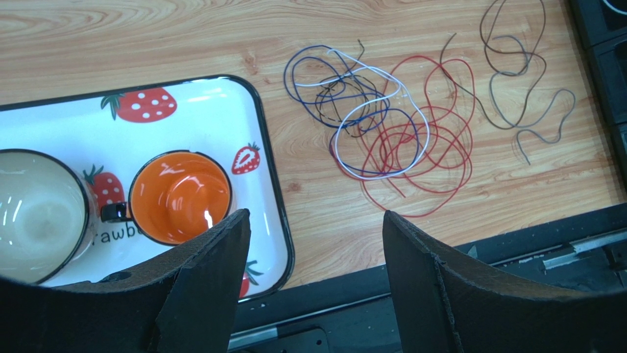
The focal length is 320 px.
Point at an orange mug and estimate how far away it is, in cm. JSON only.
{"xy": [177, 205], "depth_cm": 35.2}
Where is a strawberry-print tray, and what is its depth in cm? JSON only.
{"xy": [103, 130], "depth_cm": 36.5}
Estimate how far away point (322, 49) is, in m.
0.43
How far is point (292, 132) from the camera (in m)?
0.40
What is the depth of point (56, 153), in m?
0.35
